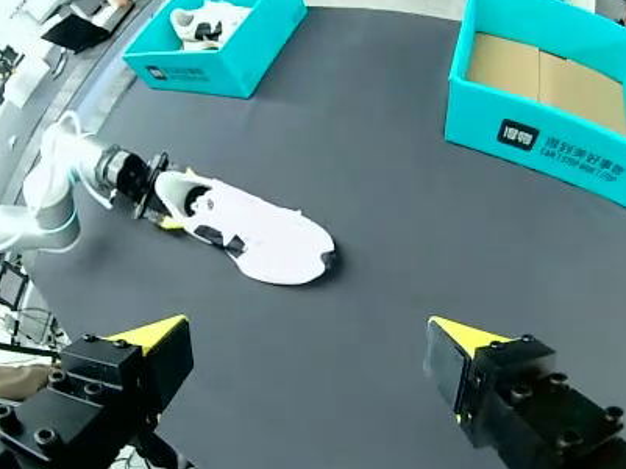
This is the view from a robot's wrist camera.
Suppose the image is mirrored across its horizontal midline. Is the box at (569, 103) then right or left of centre?
(1) right
(2) left
1

Suppose a robot must pull the box at (569, 103), not push it, so it lines up with the image centre. Which side of the box at (569, 103) should the gripper hold, right or left?
(1) left
(2) right
1

